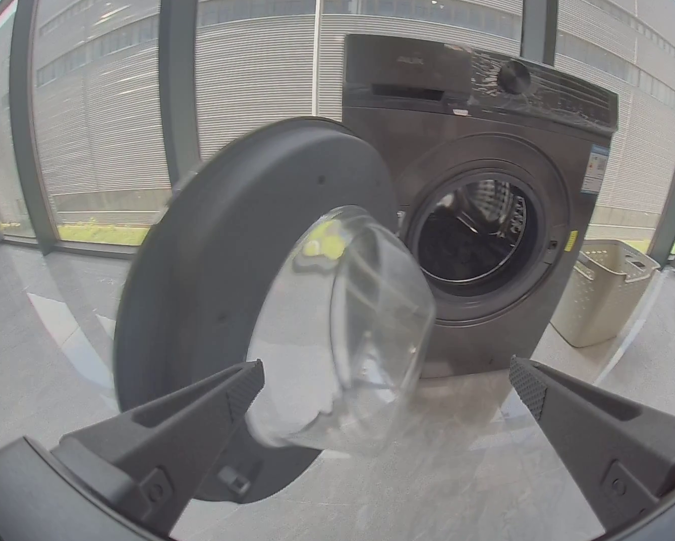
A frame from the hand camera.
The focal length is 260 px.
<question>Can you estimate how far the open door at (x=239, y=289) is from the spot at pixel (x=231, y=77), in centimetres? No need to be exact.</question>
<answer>approx. 113 centimetres</answer>
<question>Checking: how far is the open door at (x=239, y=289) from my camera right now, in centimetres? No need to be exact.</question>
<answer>approx. 16 centimetres</answer>
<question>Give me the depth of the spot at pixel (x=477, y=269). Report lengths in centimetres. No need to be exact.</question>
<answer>approx. 61 centimetres</answer>
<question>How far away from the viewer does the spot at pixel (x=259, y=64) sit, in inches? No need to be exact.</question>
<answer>approx. 33 inches</answer>
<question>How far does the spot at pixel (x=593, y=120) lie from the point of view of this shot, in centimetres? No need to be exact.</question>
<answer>approx. 30 centimetres</answer>
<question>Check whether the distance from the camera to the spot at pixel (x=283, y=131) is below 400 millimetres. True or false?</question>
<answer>true</answer>
